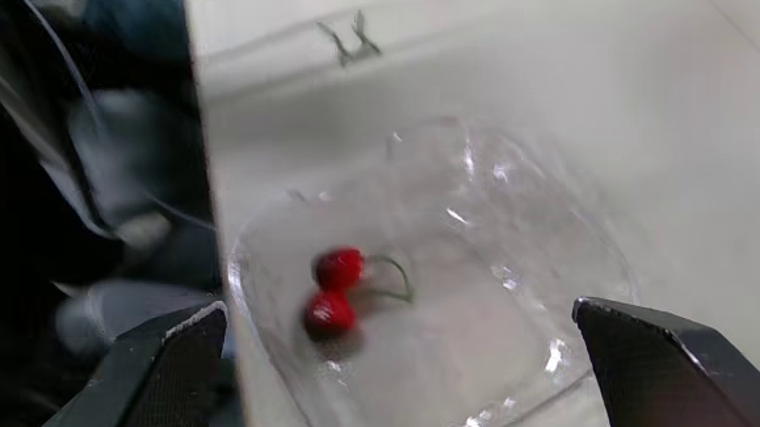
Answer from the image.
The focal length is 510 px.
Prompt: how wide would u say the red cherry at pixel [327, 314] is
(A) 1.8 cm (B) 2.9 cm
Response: B

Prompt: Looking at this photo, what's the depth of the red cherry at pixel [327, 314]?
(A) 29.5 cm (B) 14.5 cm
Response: A

